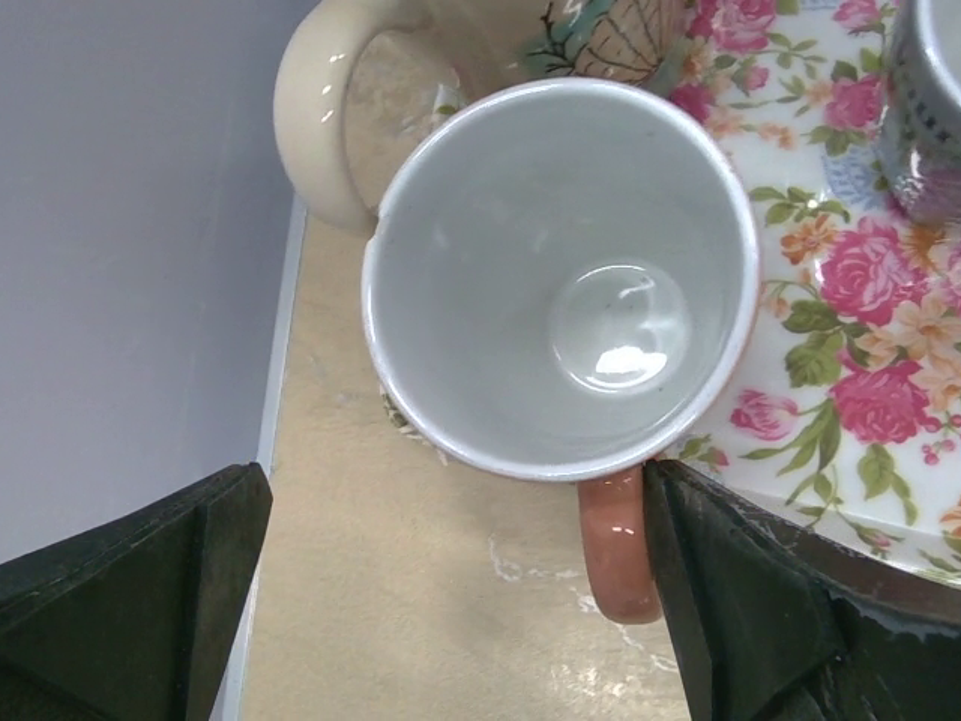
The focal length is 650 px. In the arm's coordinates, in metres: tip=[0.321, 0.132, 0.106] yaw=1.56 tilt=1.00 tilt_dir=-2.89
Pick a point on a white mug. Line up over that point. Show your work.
White mug: pixel (503, 218)
Going straight down, the gripper lands at: (558, 465)
Gap right in the picture ≈ 0.007 m (as if seen from straight overhead; perspective puts the point's pixel left of the landing spot)
Gap up in the picture ≈ 0.065 m
Picture right, in the arm's axes = (cos(yaw), sin(yaw)) = (cos(1.56), sin(1.56)) = (0.011, 1.000)
Picture up, in the arm's axes = (-sin(yaw), cos(yaw)) = (-1.000, 0.011)
Move = gap right × picture right + gap up × picture up = 0.007 × (0.011, 1.000) + 0.065 × (-1.000, 0.011) = (-0.065, 0.008) m
New position = tip + move = (0.321, 0.132) + (-0.065, 0.008) = (0.256, 0.140) m
Length of the move = √((-0.065)² + 0.008²) = 0.065 m
Already lined up (within 0.02 m)? 0.065 ≥ 0.02, so no
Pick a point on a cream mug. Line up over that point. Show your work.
Cream mug: pixel (494, 44)
Going straight down, the gripper lands at: (558, 465)
Gap right in the picture ≈ 0.012 m (as if seen from straight overhead; perspective puts the point's pixel left of the landing spot)
Gap up in the picture ≈ 0.099 m
Picture right, in the arm's axes = (cos(yaw), sin(yaw)) = (cos(1.56), sin(1.56)) = (0.011, 1.000)
Picture up, in the arm's axes = (-sin(yaw), cos(yaw)) = (-1.000, 0.011)
Move = gap right × picture right + gap up × picture up = 0.012 × (0.011, 1.000) + 0.099 × (-1.000, 0.011) = (-0.099, 0.013) m
New position = tip + move = (0.321, 0.132) + (-0.099, 0.013) = (0.222, 0.145) m
Length of the move = √((-0.099)² + 0.013²) = 0.100 m
Already lined up (within 0.02 m)? 0.100 ≥ 0.02, so no
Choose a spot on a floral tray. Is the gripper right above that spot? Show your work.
Floral tray: pixel (906, 421)
Going straight down, the gripper lands at: (558, 465)
Gap right in the picture ≈ 0.109 m
Gap up in the picture ≈ 0.015 m
Picture right, in the arm's axes = (cos(yaw), sin(yaw)) = (cos(1.56), sin(1.56)) = (0.011, 1.000)
Picture up, in the arm's axes = (-sin(yaw), cos(yaw)) = (-1.000, 0.011)
Move = gap right × picture right + gap up × picture up = 0.109 × (0.011, 1.000) + 0.015 × (-1.000, 0.011) = (-0.014, 0.109) m
New position = tip + move = (0.321, 0.132) + (-0.014, 0.109) = (0.307, 0.241) m
Length of the move = √((-0.014)² + 0.109²) = 0.110 m
Lined up (within 0.02 m)? 0.110 ≥ 0.02, so no
